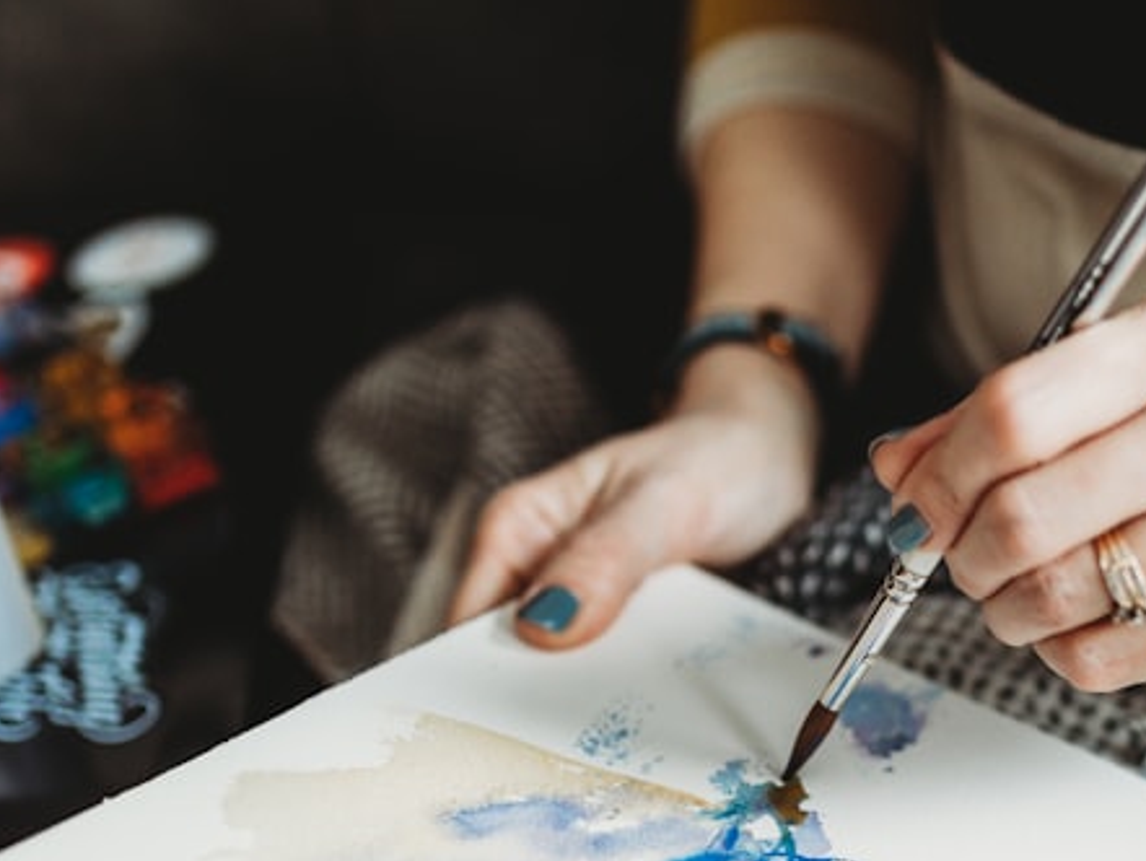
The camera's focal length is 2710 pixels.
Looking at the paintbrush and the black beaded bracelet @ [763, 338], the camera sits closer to the paintbrush.
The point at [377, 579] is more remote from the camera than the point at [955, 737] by 6.3 inches.
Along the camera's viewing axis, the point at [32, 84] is 31.5 inches out.
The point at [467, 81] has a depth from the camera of 31.0 inches.
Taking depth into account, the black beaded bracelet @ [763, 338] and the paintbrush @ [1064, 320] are 6.4 inches apart.
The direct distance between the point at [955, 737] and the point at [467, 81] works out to 14.9 inches.
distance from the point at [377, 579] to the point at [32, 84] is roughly 10.0 inches
